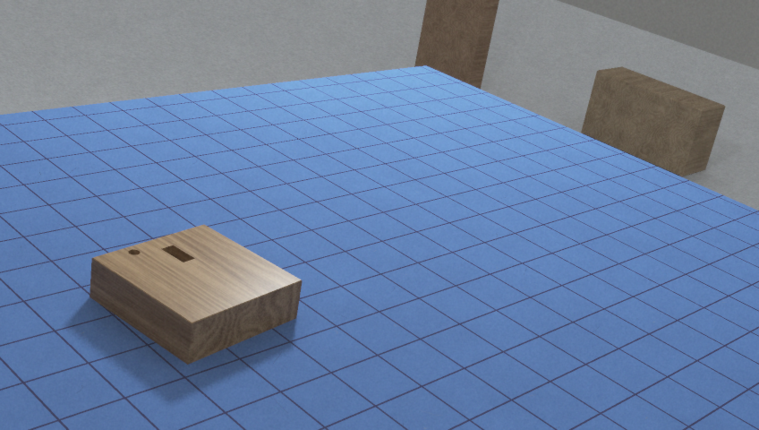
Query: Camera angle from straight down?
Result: 66 degrees.
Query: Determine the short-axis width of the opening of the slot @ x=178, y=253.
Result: 1.2 cm.
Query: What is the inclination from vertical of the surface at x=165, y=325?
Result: 0 degrees.
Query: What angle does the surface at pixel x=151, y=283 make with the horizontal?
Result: 0 degrees.
